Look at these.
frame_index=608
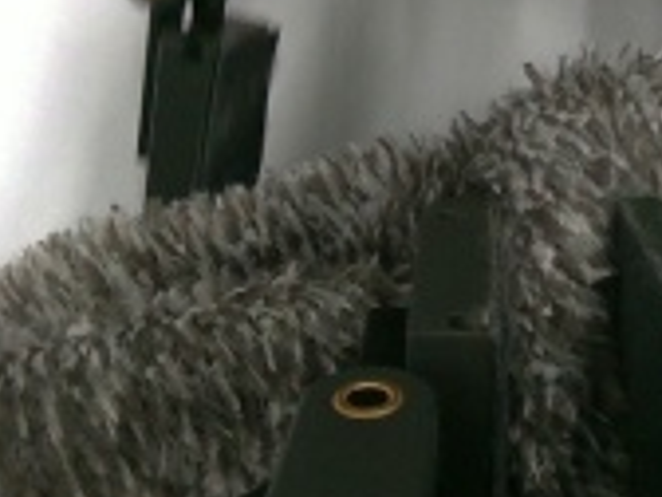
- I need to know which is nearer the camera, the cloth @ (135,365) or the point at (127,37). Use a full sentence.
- For the cloth @ (135,365) versus the point at (127,37), closer to the camera is the cloth @ (135,365).
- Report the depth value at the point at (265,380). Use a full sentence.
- The scene depth at the point at (265,380) is 3.5 inches.
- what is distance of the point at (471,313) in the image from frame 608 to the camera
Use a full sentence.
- The photo places the point at (471,313) in the image from frame 608 at a depth of 2.8 inches.
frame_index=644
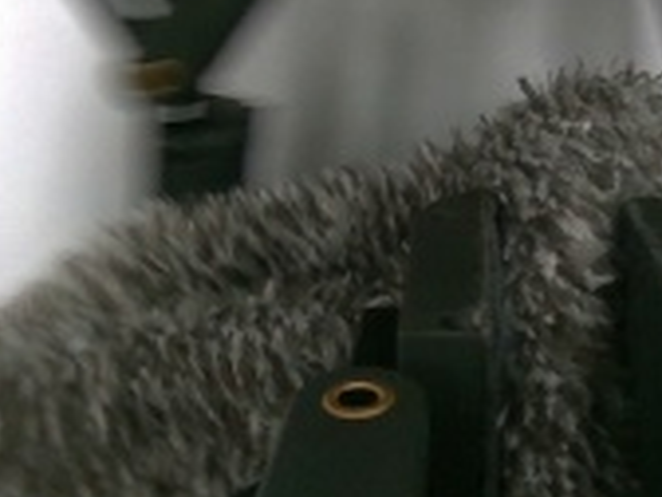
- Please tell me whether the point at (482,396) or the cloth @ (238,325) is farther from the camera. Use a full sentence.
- Ranking the point at (482,396) and the cloth @ (238,325) by depth, the farther comes out as the cloth @ (238,325).
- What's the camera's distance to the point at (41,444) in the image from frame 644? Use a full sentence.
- The estimated depth of the point at (41,444) in the image from frame 644 from the camera is 4.0 inches.
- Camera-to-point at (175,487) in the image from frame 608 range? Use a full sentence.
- From the lens, the point at (175,487) in the image from frame 608 is about 3.5 inches away.
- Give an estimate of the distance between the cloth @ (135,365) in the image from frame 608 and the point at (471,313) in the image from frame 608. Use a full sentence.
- The distance from the cloth @ (135,365) in the image from frame 608 to the point at (471,313) in the image from frame 608 is 1.5 inches.
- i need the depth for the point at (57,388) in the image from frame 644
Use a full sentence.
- As far as I can tell, the point at (57,388) in the image from frame 644 is 4.1 inches from the camera.
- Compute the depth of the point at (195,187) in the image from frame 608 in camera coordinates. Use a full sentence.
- Looking through the camera, the point at (195,187) in the image from frame 608 is about 4.7 inches away.
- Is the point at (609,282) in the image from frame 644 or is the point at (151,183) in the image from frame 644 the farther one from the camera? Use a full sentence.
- Of the point at (609,282) in the image from frame 644 and the point at (151,183) in the image from frame 644, the more remote from the camera is the point at (151,183) in the image from frame 644.
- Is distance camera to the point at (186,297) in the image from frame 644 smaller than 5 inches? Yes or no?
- Yes
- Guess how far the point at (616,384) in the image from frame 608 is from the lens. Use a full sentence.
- As far as I can tell, the point at (616,384) in the image from frame 608 is 3.2 inches from the camera.
